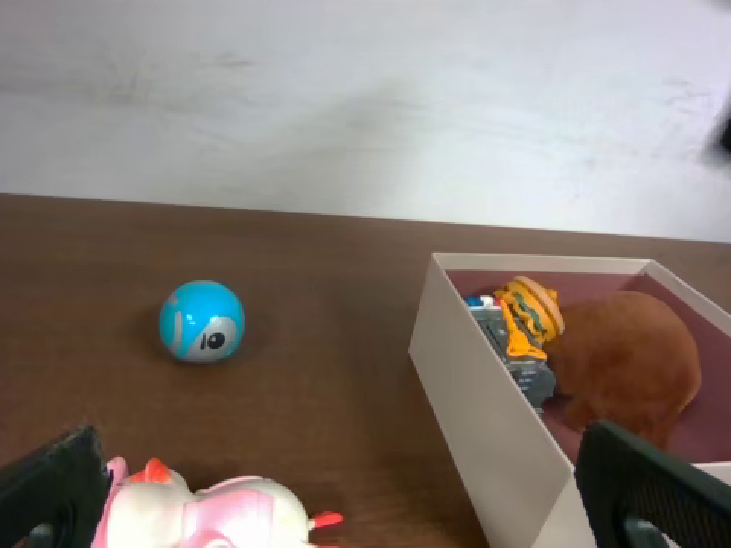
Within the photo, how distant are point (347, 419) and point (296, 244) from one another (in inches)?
10.07

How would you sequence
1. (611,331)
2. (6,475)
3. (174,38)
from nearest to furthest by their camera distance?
1. (6,475)
2. (611,331)
3. (174,38)

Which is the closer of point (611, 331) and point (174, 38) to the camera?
point (611, 331)

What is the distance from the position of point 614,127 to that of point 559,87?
98 millimetres

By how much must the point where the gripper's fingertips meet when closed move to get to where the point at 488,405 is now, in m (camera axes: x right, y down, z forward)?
(0.072, 0.038, 0.179)

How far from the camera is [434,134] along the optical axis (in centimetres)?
59.8

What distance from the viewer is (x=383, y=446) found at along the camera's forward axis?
0.318m

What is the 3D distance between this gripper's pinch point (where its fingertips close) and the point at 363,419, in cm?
24.9

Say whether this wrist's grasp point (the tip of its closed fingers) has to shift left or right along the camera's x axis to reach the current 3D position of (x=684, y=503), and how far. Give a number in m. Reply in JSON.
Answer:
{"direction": "right", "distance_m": 0.048}

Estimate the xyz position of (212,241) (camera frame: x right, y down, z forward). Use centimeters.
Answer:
(-16.4, -3.5, 52.3)

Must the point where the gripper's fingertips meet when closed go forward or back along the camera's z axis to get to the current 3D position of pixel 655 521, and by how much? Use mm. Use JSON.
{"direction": "back", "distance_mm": 20}

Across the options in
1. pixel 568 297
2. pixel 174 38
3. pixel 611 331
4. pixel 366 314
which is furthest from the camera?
pixel 174 38

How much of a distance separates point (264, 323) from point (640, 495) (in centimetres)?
35.7

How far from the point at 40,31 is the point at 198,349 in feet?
1.281

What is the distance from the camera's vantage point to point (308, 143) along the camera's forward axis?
1.900 feet

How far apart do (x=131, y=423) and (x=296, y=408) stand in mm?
104

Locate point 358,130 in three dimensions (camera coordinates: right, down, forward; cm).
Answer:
(-0.9, -16.9, 58.0)

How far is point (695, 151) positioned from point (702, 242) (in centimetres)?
14.6

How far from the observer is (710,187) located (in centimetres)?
69.7

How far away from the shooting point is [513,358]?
0.298 metres

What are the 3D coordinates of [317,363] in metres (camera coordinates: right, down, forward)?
(-0.037, 0.068, 0.379)

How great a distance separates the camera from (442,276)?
34.4cm

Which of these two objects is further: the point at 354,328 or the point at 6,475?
the point at 354,328

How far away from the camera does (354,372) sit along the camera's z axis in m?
0.377

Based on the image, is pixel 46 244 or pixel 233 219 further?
pixel 233 219

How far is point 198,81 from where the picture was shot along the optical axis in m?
0.526

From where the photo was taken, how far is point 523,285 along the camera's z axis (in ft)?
1.175
